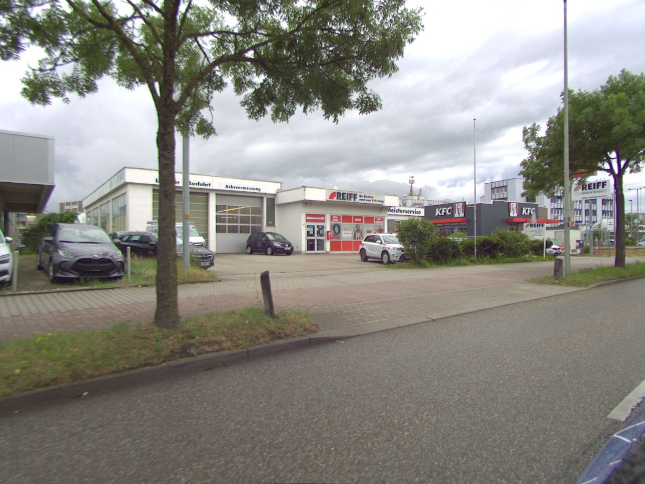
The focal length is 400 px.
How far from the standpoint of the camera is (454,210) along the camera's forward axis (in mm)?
56695

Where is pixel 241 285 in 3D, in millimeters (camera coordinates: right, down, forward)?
(-2216, 1141, 10859)

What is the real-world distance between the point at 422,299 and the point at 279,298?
10.9ft

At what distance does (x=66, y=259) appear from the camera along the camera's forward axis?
9.82m

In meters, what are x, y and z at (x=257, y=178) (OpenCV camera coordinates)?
(-4.91, -4.62, 30.08)

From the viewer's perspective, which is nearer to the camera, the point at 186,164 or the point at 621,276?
the point at 186,164

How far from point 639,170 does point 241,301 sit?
2269 centimetres

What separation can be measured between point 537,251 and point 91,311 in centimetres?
2942

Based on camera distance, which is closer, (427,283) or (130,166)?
(427,283)

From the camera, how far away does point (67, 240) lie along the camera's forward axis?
11.7m

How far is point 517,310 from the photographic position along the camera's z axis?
8.63 m

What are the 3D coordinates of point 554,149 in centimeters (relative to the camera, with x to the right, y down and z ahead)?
(1029, -398, 1822)

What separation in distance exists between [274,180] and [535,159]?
59.3 ft

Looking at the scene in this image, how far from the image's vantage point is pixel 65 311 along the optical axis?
713 cm

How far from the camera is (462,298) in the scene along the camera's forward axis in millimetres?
9835

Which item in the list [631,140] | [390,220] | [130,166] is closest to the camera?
[631,140]

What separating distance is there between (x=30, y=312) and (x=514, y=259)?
24.3m

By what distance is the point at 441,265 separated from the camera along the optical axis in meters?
19.8

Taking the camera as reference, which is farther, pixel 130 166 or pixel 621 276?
pixel 130 166

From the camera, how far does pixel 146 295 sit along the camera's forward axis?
9.01 metres

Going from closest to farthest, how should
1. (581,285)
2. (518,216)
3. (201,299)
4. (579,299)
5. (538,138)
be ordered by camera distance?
(201,299)
(579,299)
(581,285)
(538,138)
(518,216)

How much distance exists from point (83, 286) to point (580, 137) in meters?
18.4

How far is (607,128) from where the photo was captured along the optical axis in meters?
16.8
